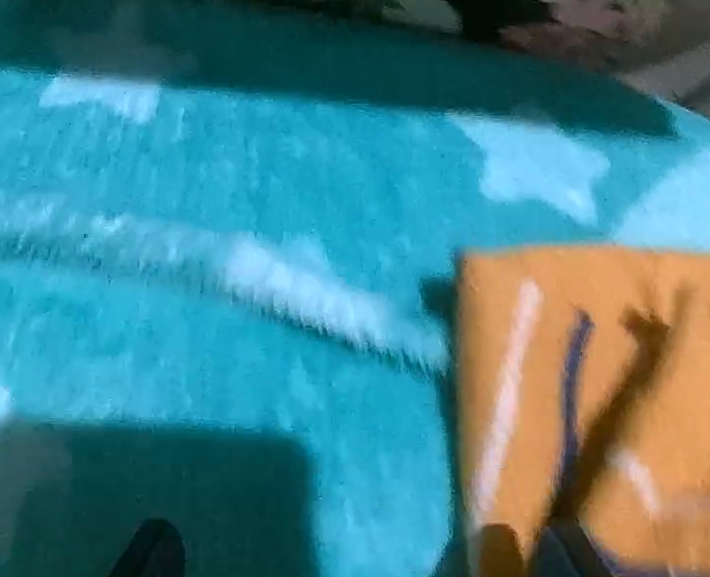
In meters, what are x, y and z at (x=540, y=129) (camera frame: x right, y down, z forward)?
(0.065, -0.057, 0.201)

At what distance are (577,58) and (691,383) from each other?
128mm

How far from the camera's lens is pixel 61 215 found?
0.493ft

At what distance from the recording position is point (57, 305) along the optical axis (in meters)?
0.143

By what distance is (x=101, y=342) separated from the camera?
14.2 cm

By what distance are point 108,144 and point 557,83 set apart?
0.157m

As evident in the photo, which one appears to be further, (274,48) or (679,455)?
(274,48)

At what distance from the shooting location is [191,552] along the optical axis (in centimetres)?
12.6

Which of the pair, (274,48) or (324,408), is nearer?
(324,408)

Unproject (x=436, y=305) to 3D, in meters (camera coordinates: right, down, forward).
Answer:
(0.022, 0.004, 0.164)

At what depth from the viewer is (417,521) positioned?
138mm

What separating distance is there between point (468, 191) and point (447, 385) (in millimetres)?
63

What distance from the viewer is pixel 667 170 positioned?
20.9 cm

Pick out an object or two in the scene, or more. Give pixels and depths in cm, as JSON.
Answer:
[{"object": "teal blanket", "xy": [28, 321], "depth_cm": 14.0}]

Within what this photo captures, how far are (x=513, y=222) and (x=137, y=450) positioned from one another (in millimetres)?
126

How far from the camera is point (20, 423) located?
0.129m

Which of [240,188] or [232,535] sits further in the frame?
[240,188]

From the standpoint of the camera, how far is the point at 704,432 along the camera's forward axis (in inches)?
5.44
